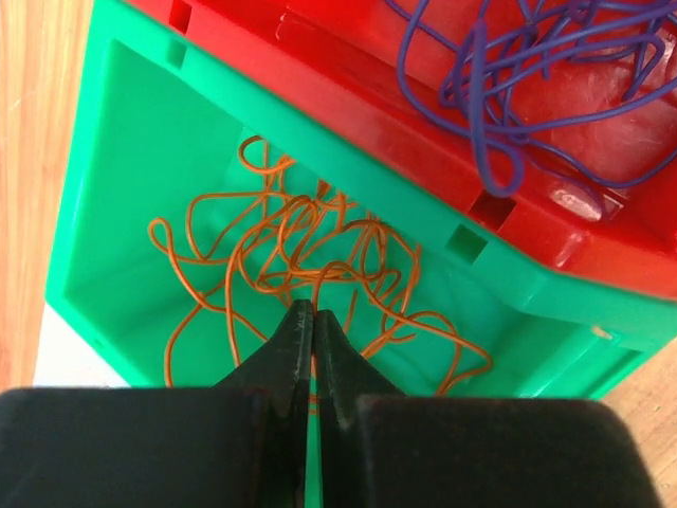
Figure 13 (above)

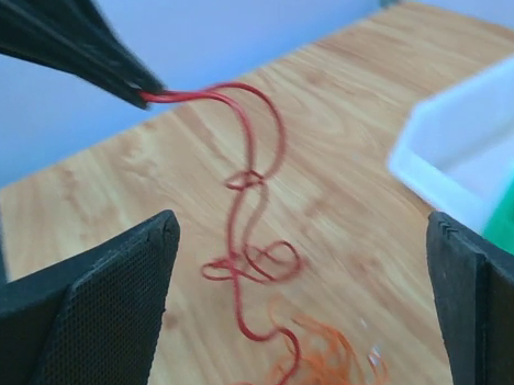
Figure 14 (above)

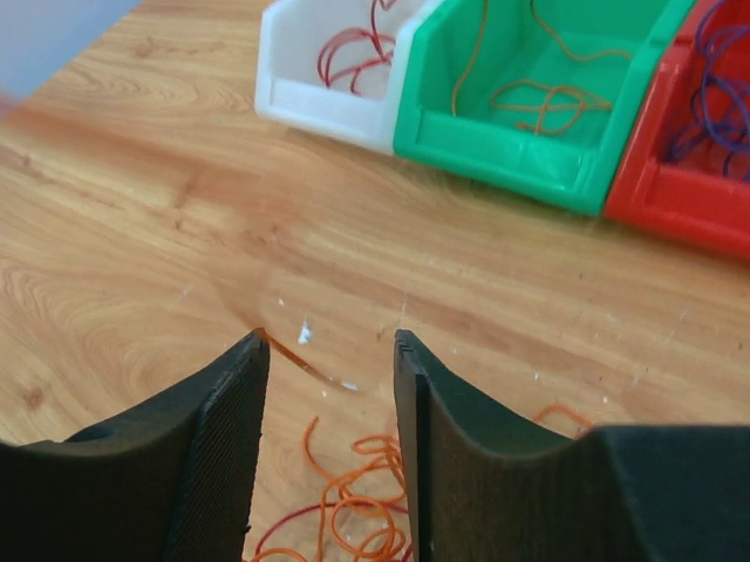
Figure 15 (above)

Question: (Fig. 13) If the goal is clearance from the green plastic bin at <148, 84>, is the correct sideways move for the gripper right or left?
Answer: right

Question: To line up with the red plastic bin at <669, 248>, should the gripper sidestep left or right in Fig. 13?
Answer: right

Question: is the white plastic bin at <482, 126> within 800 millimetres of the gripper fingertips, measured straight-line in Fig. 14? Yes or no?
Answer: yes

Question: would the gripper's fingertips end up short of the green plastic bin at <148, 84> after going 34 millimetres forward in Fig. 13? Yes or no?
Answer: yes

